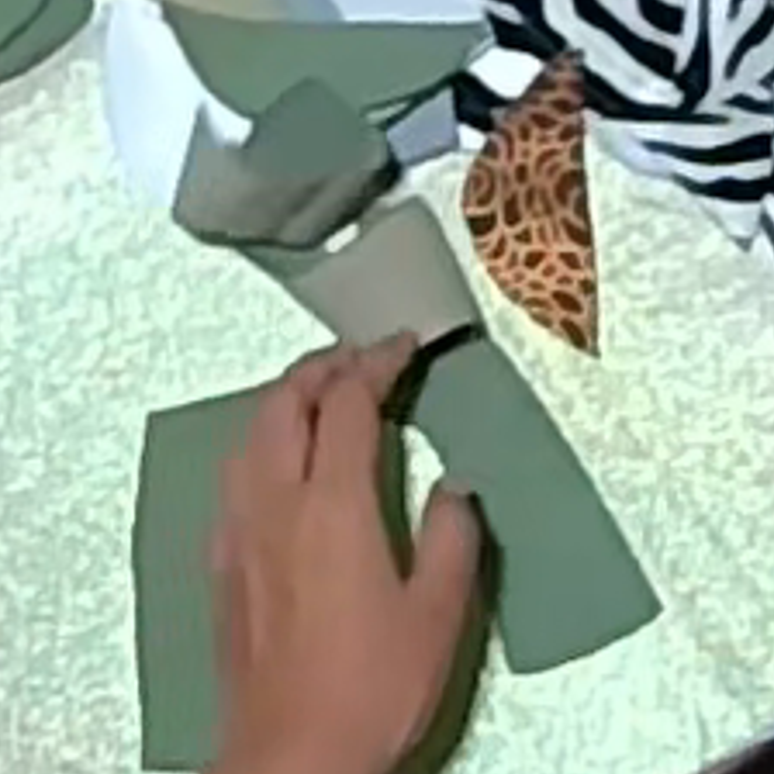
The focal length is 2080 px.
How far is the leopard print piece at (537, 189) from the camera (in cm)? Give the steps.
Edge pixels: (556, 59), (578, 351)
Actual size ≈ 9.6 cm
Size in pixels = √((578 − 556)² + (351 − 59)²) = 293 px
Depth = focal length × actual size ÷ size in pixels = 2080 × 9.6 ÷ 293 = 68.2 cm
